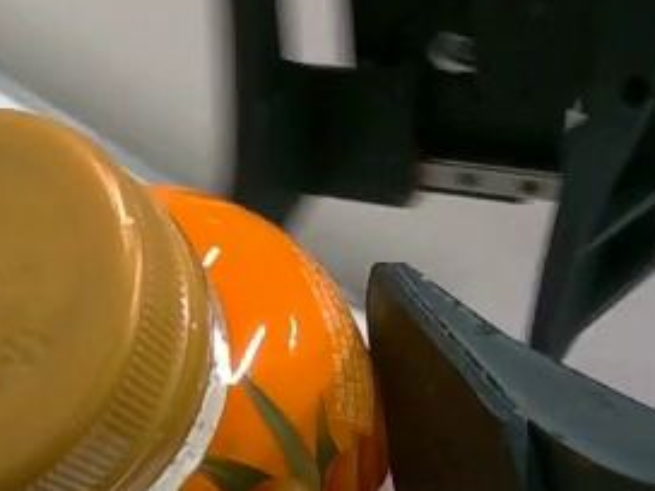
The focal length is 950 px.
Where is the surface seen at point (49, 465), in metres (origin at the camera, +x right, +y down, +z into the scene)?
(-0.022, 0.017, 0.074)

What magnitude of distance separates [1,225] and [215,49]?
0.756 meters

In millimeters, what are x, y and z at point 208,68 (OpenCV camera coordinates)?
(-107, -158, 827)

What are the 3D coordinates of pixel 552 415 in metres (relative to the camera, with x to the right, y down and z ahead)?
(0.020, 0.015, 0.089)

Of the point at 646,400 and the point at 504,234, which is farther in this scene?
the point at 646,400

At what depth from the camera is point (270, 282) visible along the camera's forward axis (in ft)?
0.392

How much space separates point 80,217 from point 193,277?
14 millimetres

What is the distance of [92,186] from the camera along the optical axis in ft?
0.268

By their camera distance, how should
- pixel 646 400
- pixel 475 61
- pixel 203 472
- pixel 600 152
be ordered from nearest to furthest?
pixel 203 472
pixel 600 152
pixel 475 61
pixel 646 400

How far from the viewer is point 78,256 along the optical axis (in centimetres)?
7.9

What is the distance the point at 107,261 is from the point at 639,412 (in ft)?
0.168

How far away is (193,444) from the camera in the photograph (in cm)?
9.6

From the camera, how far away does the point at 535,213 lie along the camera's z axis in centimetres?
84.6

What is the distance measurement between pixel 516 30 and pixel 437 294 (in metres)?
0.177

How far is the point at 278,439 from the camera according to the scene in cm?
11.0

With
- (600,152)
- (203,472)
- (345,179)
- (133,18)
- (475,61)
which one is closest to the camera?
(203,472)

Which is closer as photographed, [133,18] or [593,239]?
[593,239]

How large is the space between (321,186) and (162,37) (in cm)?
52.5

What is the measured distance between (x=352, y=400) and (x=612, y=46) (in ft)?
0.568

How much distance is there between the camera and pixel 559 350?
26.0 centimetres

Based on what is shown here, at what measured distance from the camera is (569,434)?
3.28 inches

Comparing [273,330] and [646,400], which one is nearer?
[273,330]

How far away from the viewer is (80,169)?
8.2 cm
